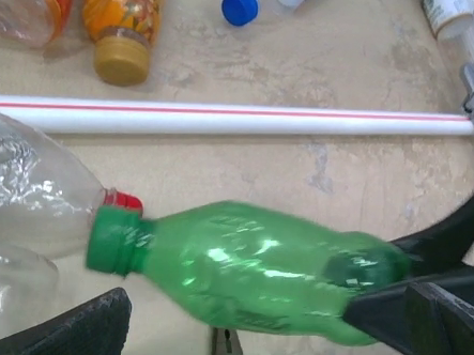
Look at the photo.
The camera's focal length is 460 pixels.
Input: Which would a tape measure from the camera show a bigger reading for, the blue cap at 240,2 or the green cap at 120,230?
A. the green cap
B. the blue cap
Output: B.
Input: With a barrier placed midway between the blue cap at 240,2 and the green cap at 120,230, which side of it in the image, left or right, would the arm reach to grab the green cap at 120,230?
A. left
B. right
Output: A.
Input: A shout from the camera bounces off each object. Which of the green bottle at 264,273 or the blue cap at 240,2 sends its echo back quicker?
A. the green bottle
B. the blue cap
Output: A.
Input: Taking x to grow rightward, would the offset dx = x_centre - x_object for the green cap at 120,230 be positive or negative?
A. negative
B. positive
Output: B.
